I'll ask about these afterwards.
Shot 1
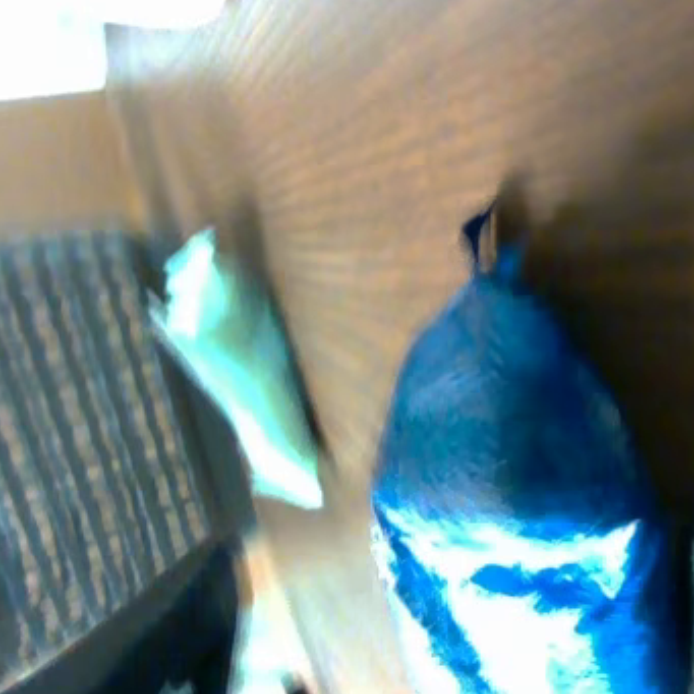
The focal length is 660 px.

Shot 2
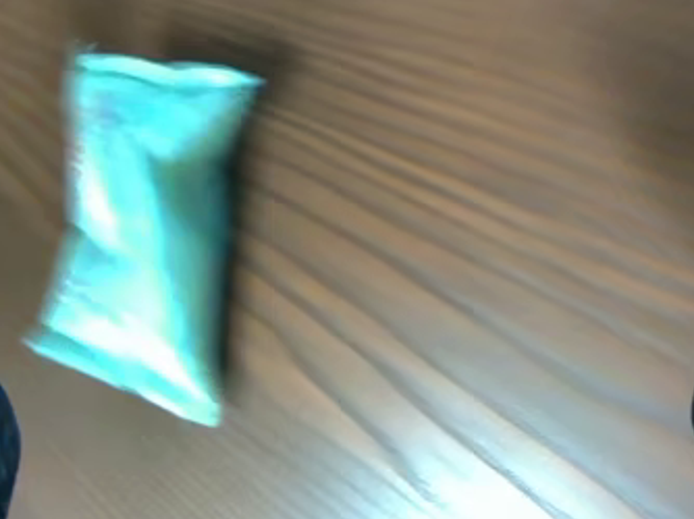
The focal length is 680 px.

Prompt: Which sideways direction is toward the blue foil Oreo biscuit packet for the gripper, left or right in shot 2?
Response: left

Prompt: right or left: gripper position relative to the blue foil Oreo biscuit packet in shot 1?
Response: left

